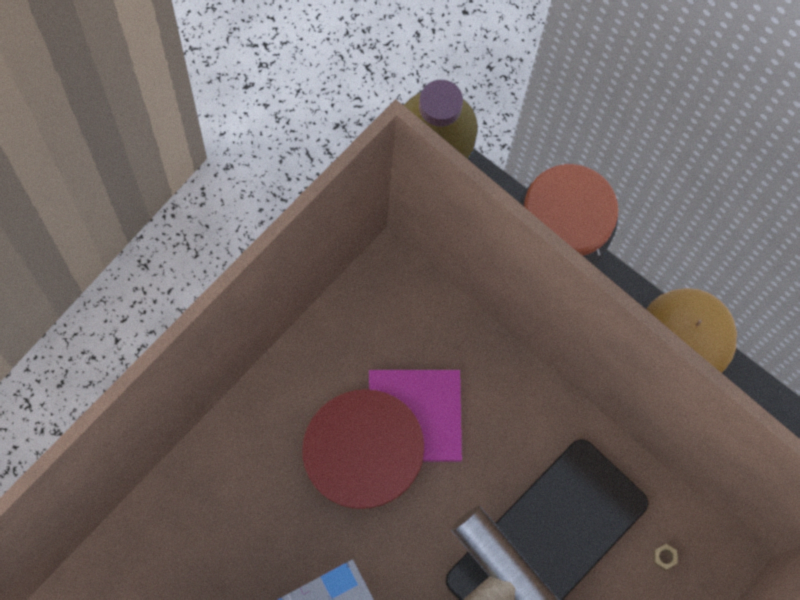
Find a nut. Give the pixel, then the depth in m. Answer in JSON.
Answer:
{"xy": [657, 558], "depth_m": 1.115}

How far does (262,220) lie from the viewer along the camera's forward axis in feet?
6.039

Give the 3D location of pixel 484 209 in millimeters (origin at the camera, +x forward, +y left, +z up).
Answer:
(998, -55, 59)

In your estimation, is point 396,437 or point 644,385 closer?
point 644,385

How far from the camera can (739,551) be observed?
112.7cm

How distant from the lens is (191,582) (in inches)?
43.52

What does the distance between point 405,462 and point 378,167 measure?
0.224 metres

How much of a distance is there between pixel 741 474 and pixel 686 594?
0.132 metres

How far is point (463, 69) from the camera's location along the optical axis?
1.908 m

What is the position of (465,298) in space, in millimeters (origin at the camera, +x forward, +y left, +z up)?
(1175, -51, 1)

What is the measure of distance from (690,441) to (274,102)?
38.07 inches

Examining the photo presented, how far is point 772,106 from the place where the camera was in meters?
1.314

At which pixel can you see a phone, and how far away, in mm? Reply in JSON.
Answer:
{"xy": [563, 521], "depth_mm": 1120}

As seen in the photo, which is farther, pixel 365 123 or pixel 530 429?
pixel 365 123

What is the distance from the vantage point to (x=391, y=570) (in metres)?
1.113

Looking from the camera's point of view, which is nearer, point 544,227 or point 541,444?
point 544,227

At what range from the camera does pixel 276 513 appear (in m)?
1.122

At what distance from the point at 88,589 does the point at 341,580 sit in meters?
0.193

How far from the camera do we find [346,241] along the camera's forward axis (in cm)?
111.6
